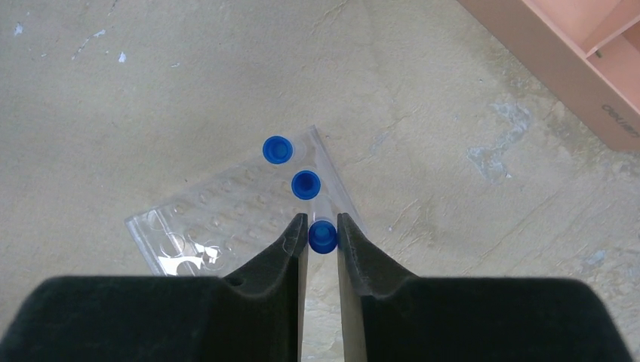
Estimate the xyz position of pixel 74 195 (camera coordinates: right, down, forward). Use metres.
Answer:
(-0.181, 0.007, 0.233)

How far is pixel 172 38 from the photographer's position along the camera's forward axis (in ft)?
0.738

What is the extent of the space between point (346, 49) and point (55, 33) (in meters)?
0.201

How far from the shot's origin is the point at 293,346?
0.078 meters

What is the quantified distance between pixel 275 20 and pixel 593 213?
27.2 centimetres

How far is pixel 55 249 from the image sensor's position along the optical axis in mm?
236

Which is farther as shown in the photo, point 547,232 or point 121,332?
point 547,232

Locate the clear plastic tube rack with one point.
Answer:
[210,219]

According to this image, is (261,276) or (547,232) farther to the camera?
(547,232)

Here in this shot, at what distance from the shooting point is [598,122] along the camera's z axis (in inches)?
8.83

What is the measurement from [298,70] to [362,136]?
65mm

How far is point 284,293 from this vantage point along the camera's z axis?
2.53 inches

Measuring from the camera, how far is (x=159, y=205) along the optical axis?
0.771 feet

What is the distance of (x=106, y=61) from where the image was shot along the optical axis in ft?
0.739

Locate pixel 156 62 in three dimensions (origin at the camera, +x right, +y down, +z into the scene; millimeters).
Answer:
(-118, -87, 226)

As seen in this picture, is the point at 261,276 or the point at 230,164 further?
the point at 230,164

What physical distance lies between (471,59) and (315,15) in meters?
0.114

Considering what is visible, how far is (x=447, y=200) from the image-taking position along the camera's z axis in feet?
0.786
